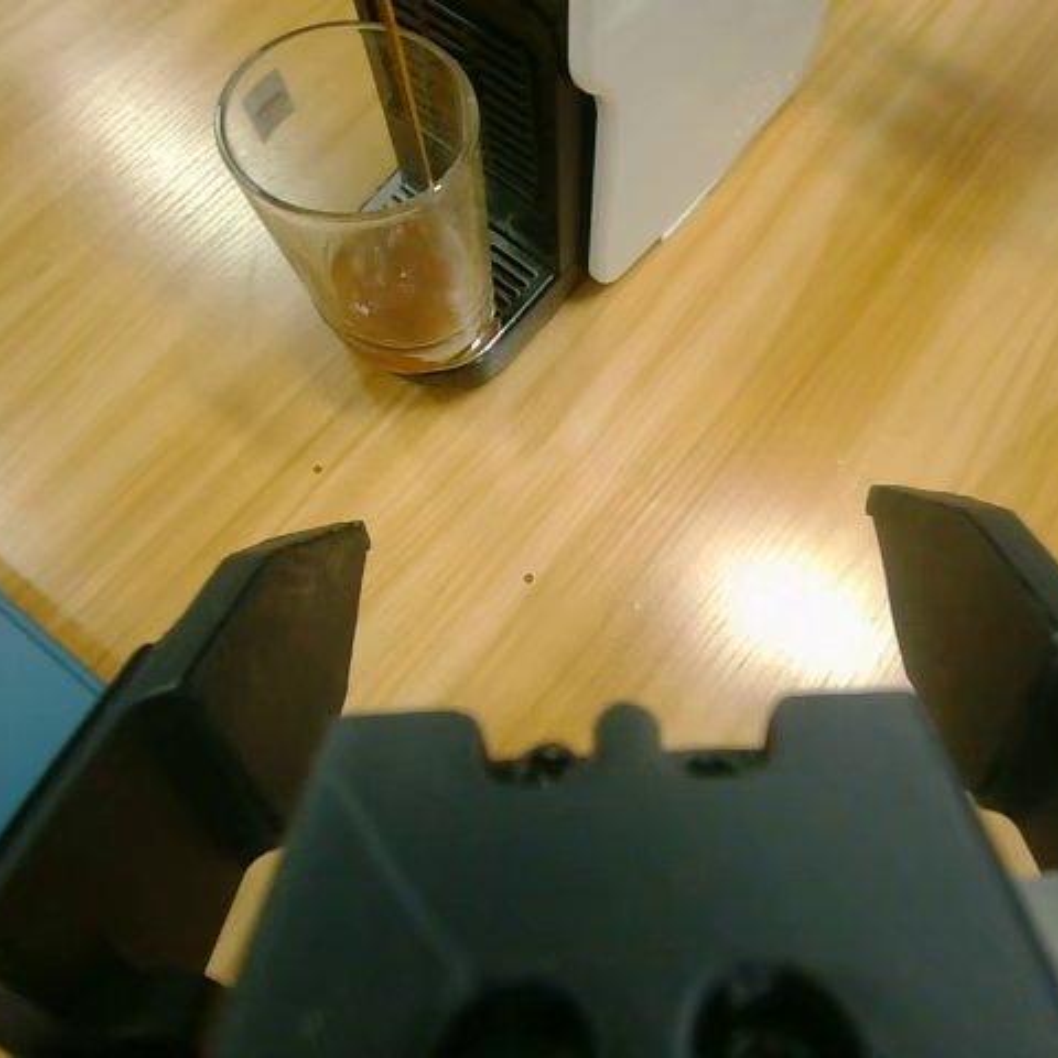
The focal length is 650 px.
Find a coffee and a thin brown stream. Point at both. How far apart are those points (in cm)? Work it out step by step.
Coffee: at (397, 316), depth ≈ 21.9 cm
Thin brown stream: at (395, 40), depth ≈ 19.8 cm
Difference across the image ≈ 7.7 cm
Depth difference = 21.9 - 19.8 = 2.1 cm
Straight-line distance = sqrt(difference across the image^2 + depth difference^2) = sqrt(7.7^2 + 2.1^2) = 8.0 cm
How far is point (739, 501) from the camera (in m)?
0.28
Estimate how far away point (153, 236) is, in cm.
28.7
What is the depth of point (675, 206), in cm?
29.7
